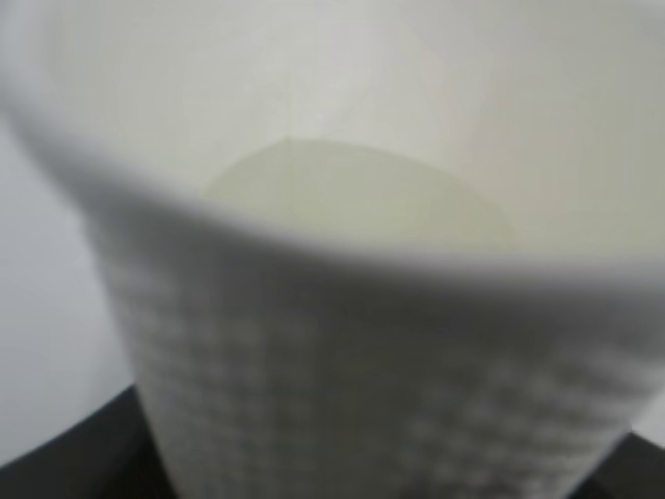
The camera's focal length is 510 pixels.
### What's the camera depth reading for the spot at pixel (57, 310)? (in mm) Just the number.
182

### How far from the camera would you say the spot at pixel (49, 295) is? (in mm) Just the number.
186

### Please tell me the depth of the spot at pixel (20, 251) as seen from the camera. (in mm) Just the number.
200

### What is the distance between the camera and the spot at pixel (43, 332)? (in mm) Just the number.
174

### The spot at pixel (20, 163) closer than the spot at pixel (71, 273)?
No.

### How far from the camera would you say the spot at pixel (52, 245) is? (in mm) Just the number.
205

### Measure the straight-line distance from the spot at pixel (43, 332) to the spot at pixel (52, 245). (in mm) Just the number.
44

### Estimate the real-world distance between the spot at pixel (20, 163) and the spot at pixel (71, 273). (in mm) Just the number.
81

